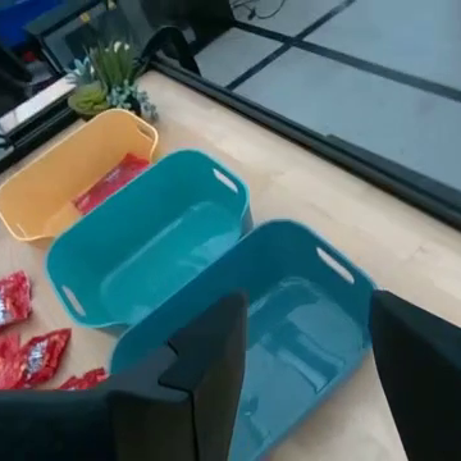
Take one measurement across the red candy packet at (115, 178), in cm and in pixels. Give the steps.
Physical size: about 11.0 cm
Edge pixels: (78, 210), (139, 159)
Size in the image = sqrt((139 - 78)^2 + (210 - 159)^2) = 80 px
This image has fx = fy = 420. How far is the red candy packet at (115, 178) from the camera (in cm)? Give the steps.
Distance = focal length * physical size / size in the image = 420 * 11.0 / 80 = 57.8 cm
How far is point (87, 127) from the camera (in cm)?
56.6
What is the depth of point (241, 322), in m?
0.09
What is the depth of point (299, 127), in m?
0.55
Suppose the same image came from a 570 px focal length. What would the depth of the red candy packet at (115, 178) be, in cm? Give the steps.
Distance = focal length * physical size / size in the image = 570 * 11.0 / 80 = 78.4 cm
